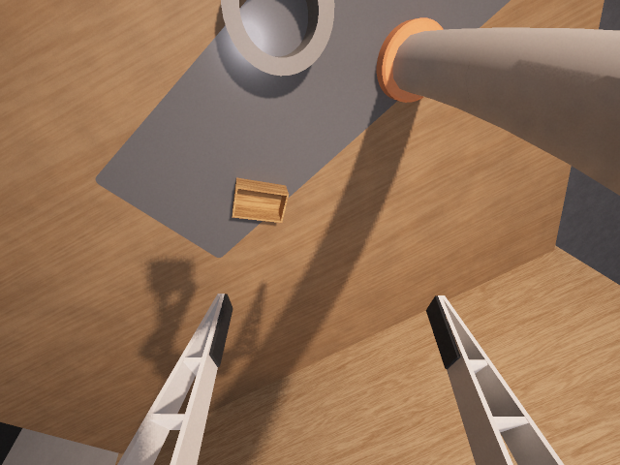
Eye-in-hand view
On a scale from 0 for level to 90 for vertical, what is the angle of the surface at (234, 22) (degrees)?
0

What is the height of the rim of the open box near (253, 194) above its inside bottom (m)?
0.029

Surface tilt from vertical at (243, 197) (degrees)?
90

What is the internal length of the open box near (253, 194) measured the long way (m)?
0.068

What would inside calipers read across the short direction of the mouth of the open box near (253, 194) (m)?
0.043

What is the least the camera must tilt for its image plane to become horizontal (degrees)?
36

